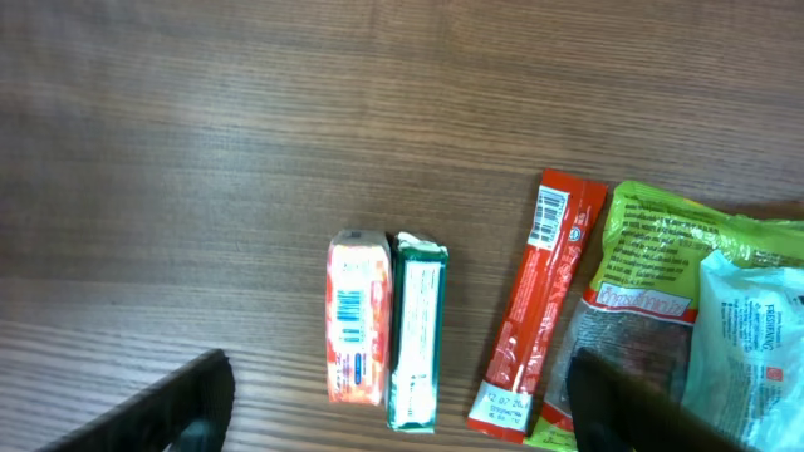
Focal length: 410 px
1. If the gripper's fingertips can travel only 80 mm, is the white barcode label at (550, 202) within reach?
Nope
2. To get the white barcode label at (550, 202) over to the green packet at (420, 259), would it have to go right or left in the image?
Left
